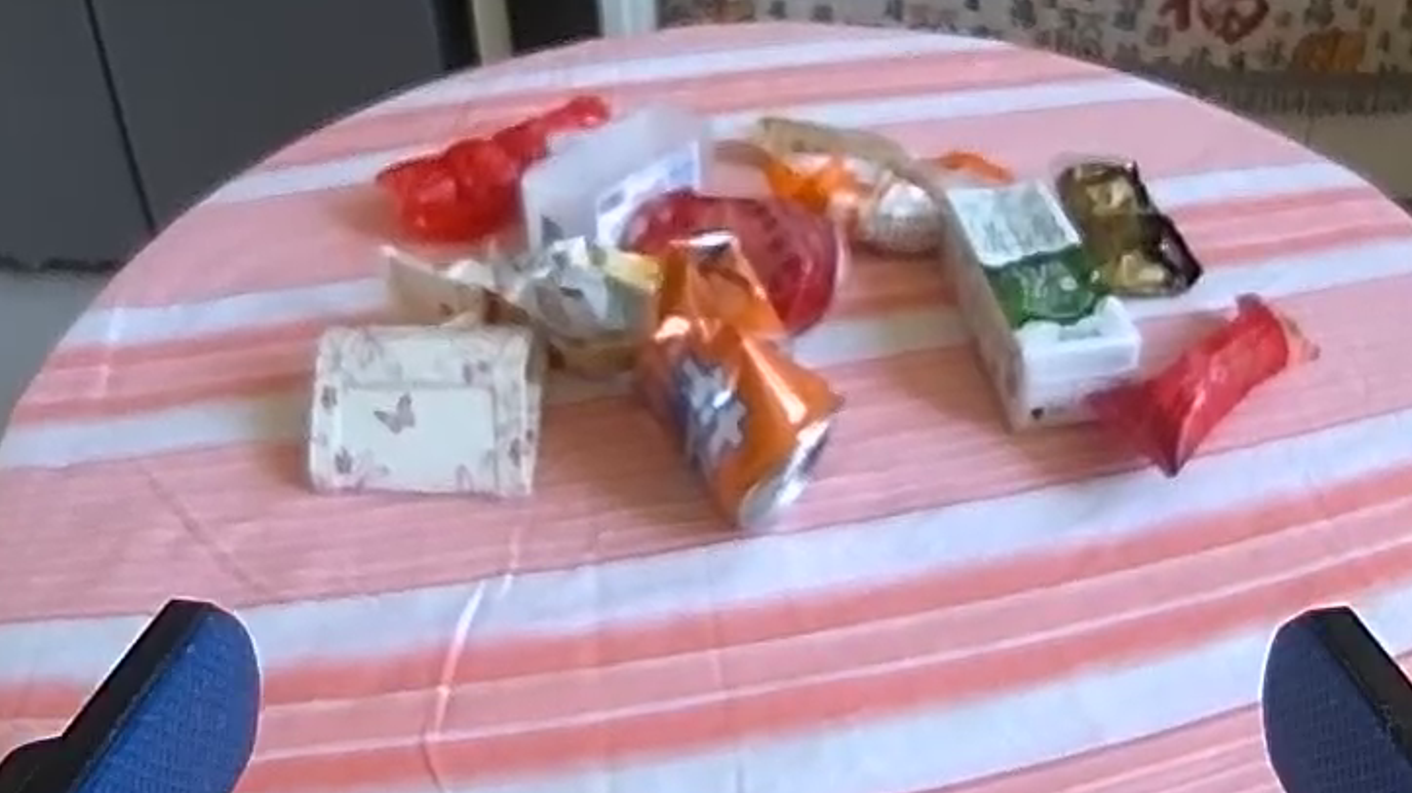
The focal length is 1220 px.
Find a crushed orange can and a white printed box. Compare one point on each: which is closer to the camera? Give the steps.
Crushed orange can: pixel (736, 406), depth ≈ 36.5 cm
White printed box: pixel (426, 417), depth ≈ 40.4 cm
Compare the depths: 36.5 < 40.4
Closer: crushed orange can
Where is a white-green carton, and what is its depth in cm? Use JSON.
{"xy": [1040, 301], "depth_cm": 43.3}
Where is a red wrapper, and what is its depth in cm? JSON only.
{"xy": [1206, 375], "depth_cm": 40.5}
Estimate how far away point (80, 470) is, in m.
0.412
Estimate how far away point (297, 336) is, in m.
0.478
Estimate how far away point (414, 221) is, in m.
0.512
